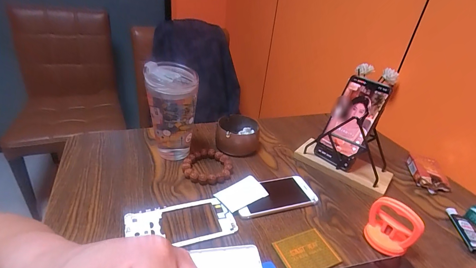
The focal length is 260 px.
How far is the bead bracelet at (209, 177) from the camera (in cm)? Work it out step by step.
Opposite edges: (181, 167), (232, 167)
Physical size across the view ≈ 9.1 cm
Apparent size = 232 - 181 = 51 px
Distance from the camera = focal length · physical size / apparent size = 260 · 9.1 / 51 = 46.4 cm
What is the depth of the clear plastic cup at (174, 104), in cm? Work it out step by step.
Opposite edges: (170, 62), (170, 160)
Physical size across the view ≈ 17.4 cm
Apparent size = 160 - 62 = 98 px
Distance from the camera = focal length · physical size / apparent size = 260 · 17.4 / 98 = 46.2 cm
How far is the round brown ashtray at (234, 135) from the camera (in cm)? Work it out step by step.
Opposite edges: (215, 135), (259, 135)
Physical size across the view ≈ 9.1 cm
Apparent size = 259 - 215 = 44 px
Distance from the camera = focal length · physical size / apparent size = 260 · 9.1 / 44 = 53.8 cm
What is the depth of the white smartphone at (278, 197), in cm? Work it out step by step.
Opposite edges: (238, 213), (317, 196)
Physical size across the view ≈ 13.1 cm
Apparent size = √((317 - 238)² + (213 - 196)²) = 81 px
Distance from the camera = focal length · physical size / apparent size = 260 · 13.1 / 81 = 42.0 cm
